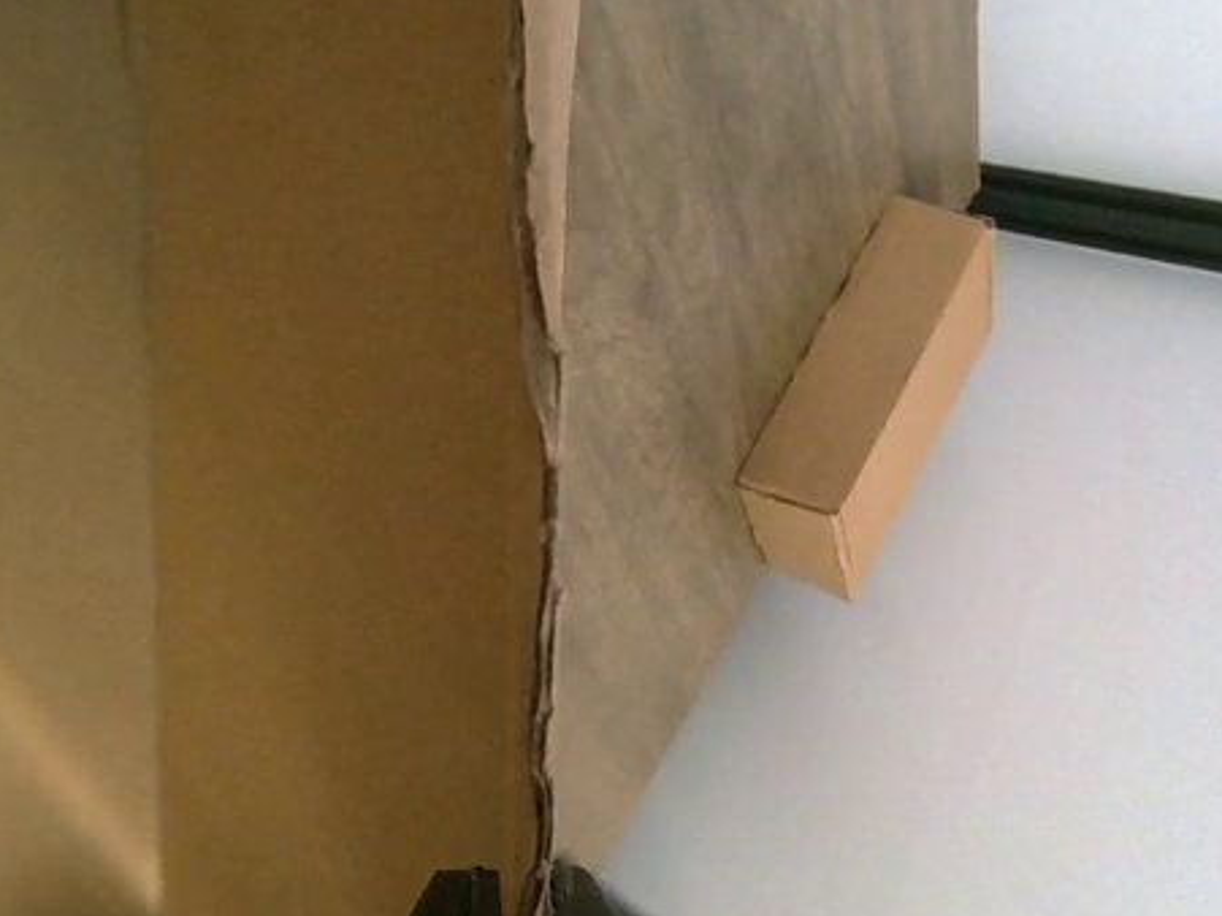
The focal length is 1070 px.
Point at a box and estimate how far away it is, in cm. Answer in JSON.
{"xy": [827, 478], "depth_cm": 49.5}
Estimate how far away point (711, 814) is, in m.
0.601
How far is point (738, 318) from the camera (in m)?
0.456
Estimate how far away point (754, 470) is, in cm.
51.2
